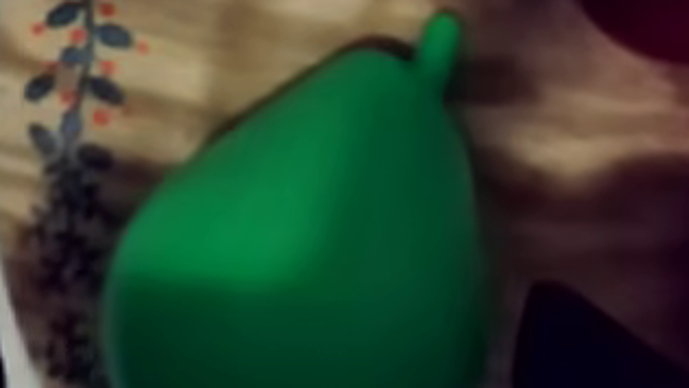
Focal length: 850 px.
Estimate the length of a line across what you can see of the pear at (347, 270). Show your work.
Real span ~ 6.2 cm
Endpoints: (102, 302), (487, 252)
Span in the image = sqrt((487 - 102)**2 + (302 - 252)**2) = 388 px
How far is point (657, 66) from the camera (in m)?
0.158
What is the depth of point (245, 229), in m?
0.121
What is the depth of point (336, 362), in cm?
11.8
